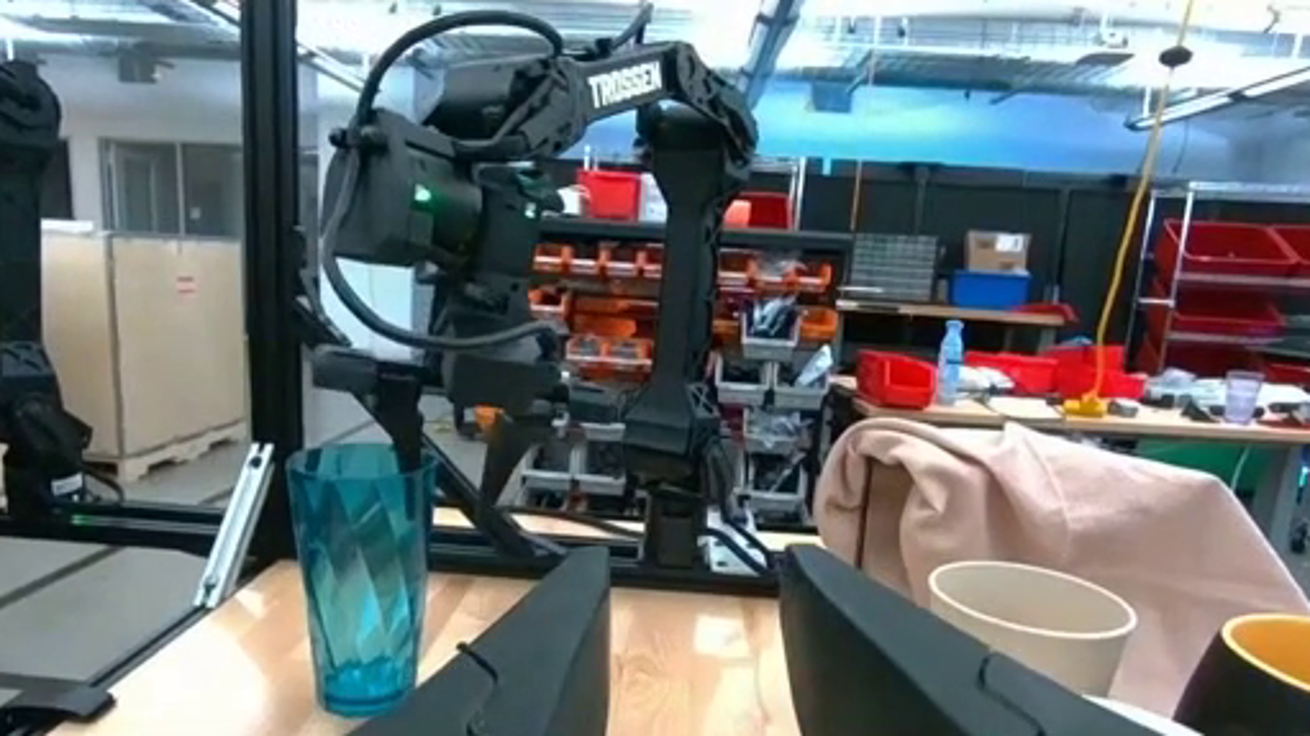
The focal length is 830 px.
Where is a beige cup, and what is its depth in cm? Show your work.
Pixel: (1075, 642)
Opposite edges: (944, 567), (1120, 656)
Span in pixels = sqrt((1120 - 944)^2 + (656 - 567)^2) = 197 px
Real span: about 8.0 cm
Depth = focal length * real span / span in pixels = 830 * 8.0 / 197 = 33.7 cm
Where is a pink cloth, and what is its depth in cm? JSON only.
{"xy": [1006, 496], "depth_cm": 43.6}
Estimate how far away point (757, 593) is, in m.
0.72
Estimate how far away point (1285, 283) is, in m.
3.63
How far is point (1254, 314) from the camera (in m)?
3.70
